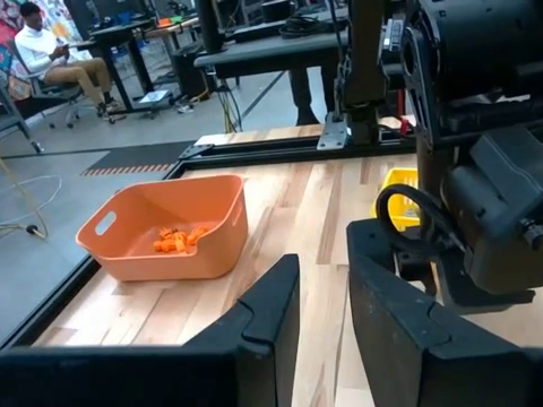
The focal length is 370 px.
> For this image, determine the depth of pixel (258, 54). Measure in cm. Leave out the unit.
97.4
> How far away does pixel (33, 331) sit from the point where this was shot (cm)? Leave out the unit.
44.4
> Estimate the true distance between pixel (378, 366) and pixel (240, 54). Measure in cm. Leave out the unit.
101.8
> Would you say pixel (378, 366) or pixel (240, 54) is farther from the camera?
pixel (240, 54)
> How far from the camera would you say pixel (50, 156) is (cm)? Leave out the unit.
383.0
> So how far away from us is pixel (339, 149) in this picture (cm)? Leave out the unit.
65.6
